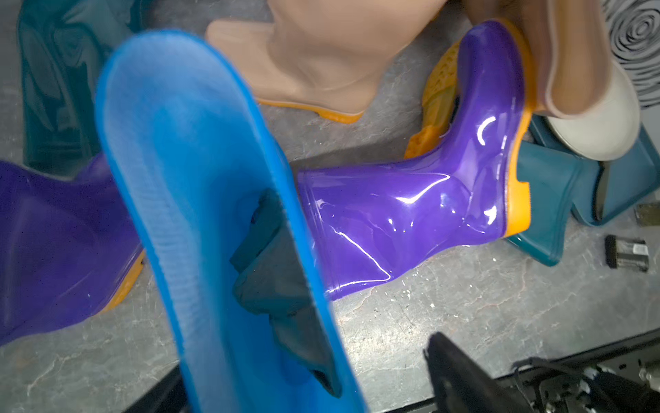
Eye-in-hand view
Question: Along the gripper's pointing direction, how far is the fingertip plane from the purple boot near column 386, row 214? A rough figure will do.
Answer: 19 cm

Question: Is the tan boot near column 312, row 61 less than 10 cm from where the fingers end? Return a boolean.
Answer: false

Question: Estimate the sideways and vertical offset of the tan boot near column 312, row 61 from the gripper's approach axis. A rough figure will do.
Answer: 2 cm to the left, 11 cm up

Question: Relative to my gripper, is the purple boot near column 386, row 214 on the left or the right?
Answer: right

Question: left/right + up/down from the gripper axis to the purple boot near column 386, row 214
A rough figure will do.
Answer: 7 cm to the right, 5 cm down

